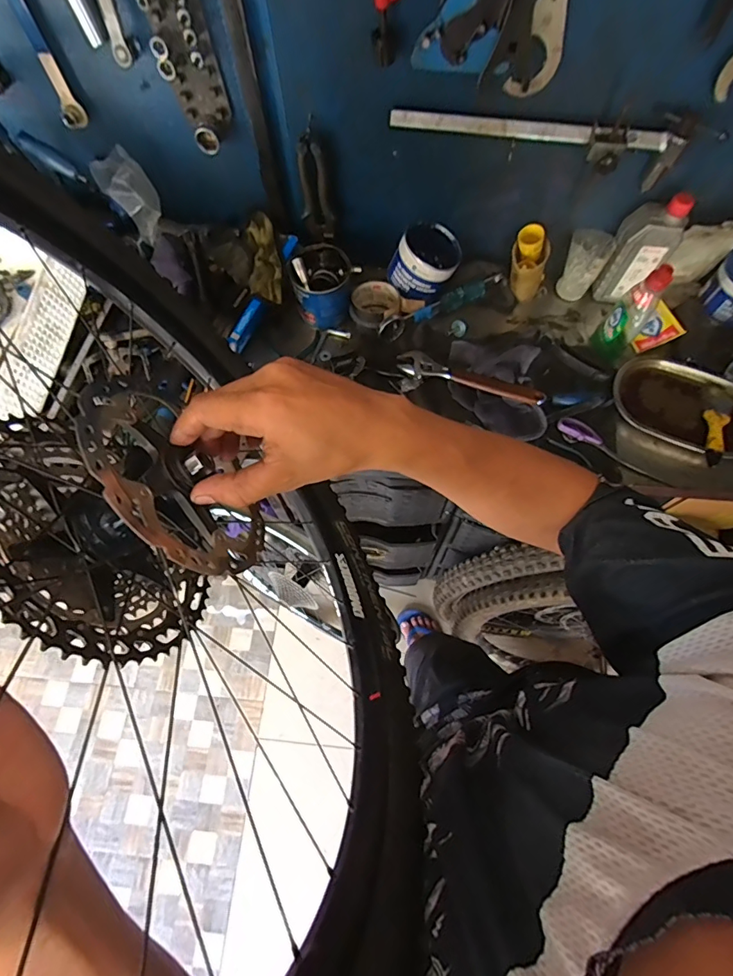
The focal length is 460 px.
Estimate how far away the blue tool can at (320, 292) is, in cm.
78.8
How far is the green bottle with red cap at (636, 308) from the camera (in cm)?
73.2
